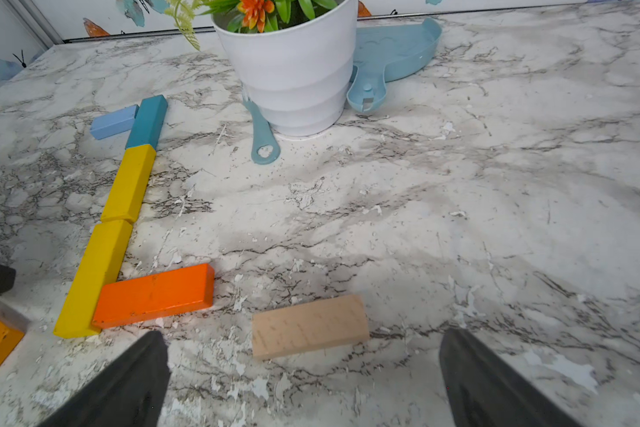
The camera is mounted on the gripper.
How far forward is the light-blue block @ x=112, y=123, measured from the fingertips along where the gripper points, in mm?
297
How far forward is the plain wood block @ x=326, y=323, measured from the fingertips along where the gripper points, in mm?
68
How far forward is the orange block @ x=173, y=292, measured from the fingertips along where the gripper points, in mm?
98
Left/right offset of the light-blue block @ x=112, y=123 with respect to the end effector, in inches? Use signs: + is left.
9.4
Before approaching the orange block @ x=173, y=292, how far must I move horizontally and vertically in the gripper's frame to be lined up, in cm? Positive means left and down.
9.5, 7.9
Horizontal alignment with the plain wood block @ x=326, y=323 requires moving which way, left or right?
right
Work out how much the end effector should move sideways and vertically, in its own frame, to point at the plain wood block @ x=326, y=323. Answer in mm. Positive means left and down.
-17, 71
